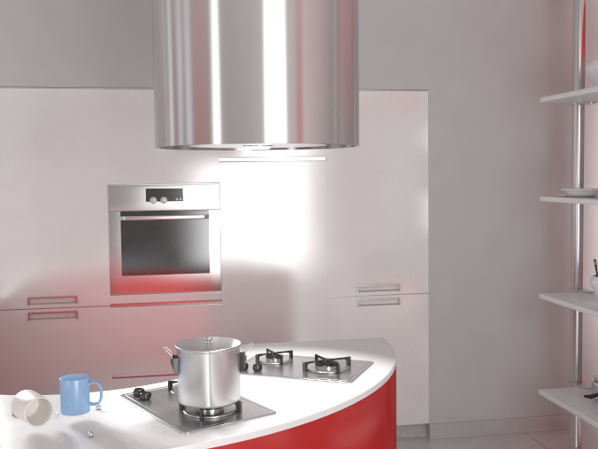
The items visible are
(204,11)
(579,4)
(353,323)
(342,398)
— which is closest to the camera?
(204,11)

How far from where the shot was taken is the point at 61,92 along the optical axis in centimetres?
415

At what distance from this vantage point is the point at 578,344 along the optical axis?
423cm

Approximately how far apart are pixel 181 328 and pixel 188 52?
2388 millimetres

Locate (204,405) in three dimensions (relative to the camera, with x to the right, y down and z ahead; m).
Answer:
(-0.26, 0.50, 2.18)

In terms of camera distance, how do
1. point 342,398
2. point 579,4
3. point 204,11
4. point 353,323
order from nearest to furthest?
point 204,11, point 342,398, point 579,4, point 353,323

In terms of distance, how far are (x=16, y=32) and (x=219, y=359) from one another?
2664 mm

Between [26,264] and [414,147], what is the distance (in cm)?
222

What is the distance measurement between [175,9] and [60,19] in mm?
2138

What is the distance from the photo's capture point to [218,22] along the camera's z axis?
2.17 m

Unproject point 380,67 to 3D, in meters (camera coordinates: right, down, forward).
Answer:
(0.46, -0.89, 4.43)

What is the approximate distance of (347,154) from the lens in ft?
14.5

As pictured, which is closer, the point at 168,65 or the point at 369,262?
the point at 168,65

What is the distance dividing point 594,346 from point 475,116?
62.5 inches

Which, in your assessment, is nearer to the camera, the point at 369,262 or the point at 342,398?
the point at 342,398

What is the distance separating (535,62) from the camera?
15.0 ft

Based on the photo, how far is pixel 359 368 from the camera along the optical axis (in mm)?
2735

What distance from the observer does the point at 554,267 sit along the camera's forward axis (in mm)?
4680

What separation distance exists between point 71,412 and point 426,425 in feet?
9.50

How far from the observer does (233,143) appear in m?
2.18

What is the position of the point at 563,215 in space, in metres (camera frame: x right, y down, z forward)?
(1.58, -0.05, 4.67)

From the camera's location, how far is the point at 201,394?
2.18m

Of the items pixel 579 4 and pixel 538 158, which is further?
pixel 538 158
